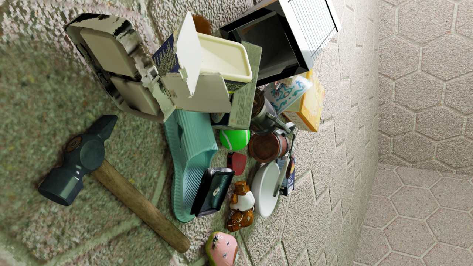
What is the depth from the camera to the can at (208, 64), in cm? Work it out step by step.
Edge pixels: (152, 56), (230, 110)
Actual size parallel to the image plane ≈ 14.4 cm
Size in pixels = √((230 - 152)² + (110 - 56)²) = 95 px
Focal length ≈ 340 px
Distance = focal length · actual size / size in pixels = 340 · 14.4 / 95 = 51.5 cm
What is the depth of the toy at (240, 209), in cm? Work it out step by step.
Edge pixels: (244, 180), (237, 230)
Actual size parallel to the image plane ≈ 11.7 cm
Size in pixels = √((244 - 237)² + (230 - 180)²) = 50 px
Distance = focal length · actual size / size in pixels = 340 · 11.7 / 50 = 79.6 cm
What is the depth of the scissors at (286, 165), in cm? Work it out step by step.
Edge pixels: (298, 128), (275, 195)
Actual size parallel to the image plane ≈ 19.1 cm
Size in pixels = √((298 - 275)² + (195 - 128)²) = 71 px
Distance = focal length · actual size / size in pixels = 340 · 19.1 / 71 = 91.5 cm
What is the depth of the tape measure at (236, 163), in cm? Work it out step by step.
Edge pixels: (237, 152), (237, 175)
Actual size parallel to the image plane ≈ 5.4 cm
Size in pixels = 175 - 152 = 23 px
Distance = focal length · actual size / size in pixels = 340 · 5.4 / 23 = 79.8 cm
